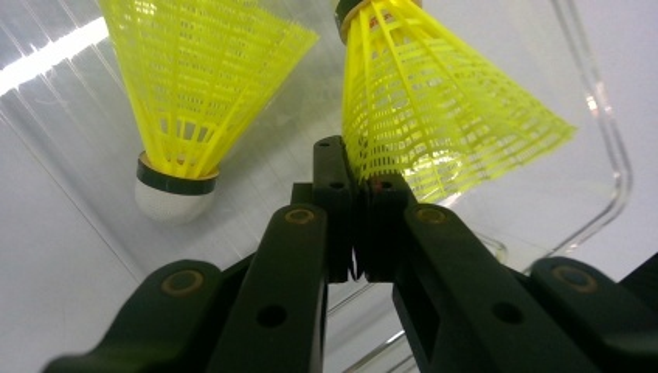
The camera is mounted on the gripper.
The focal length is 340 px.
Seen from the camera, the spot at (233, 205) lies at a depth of 14.5 cm.
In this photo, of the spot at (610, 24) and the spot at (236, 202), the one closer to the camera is the spot at (236, 202).
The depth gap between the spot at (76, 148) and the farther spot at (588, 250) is 6.5 cm.
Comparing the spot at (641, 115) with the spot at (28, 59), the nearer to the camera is the spot at (28, 59).
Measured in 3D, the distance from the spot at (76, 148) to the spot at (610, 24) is 25.9 cm.
